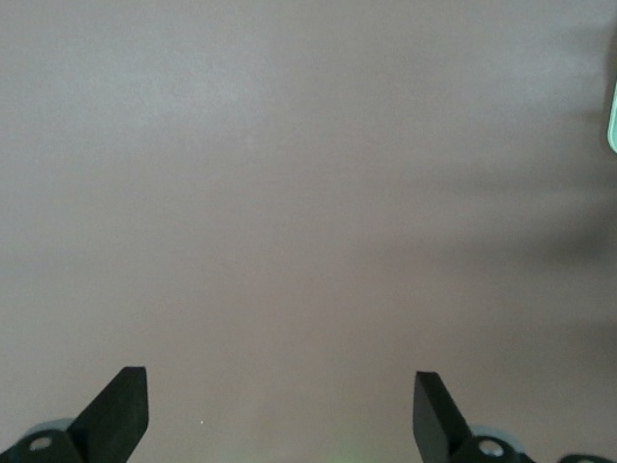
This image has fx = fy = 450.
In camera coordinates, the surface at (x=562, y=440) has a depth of 26.6 in.
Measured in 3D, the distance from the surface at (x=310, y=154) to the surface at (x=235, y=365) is 12.8 in.
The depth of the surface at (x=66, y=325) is 26.3 in.
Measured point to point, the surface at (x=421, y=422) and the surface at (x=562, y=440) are 26.9 in apart.
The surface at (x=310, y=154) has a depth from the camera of 23.5 in.
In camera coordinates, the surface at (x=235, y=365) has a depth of 26.4 in.
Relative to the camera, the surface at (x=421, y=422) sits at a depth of 5.6 in.
